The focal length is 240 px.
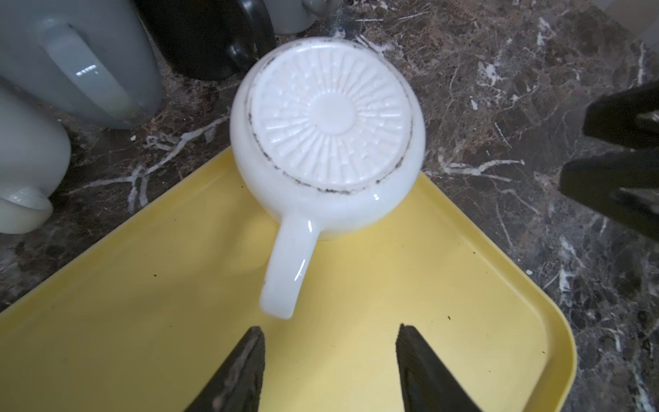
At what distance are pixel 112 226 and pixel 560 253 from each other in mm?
346

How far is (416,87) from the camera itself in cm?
23.3

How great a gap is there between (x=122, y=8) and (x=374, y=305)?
8.92 inches

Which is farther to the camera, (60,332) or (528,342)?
(528,342)

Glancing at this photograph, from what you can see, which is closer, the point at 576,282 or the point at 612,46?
the point at 576,282

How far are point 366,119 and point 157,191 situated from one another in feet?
0.53

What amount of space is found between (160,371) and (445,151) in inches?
10.09

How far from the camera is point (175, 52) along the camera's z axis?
0.605 ft

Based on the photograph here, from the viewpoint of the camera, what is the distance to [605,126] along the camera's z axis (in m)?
0.11

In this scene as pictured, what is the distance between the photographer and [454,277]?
0.18 m

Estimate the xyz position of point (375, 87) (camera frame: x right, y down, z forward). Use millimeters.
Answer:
(22, -52, 114)

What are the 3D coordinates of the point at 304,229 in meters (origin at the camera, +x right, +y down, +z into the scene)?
(-0.010, 0.009, 0.097)

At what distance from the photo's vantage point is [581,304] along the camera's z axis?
19.3cm

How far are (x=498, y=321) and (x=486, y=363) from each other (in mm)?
29

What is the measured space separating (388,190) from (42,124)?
216 millimetres

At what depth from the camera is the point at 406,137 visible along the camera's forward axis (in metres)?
0.11

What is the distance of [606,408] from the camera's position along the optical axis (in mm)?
174

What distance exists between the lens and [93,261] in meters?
0.15

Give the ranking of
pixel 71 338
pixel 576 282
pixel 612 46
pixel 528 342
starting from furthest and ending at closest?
pixel 612 46, pixel 576 282, pixel 528 342, pixel 71 338

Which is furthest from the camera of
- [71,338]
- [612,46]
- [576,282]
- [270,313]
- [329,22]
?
[612,46]

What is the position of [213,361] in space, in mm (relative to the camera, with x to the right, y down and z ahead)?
(-71, 90, 152)

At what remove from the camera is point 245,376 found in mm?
74

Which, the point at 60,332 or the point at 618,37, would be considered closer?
the point at 60,332
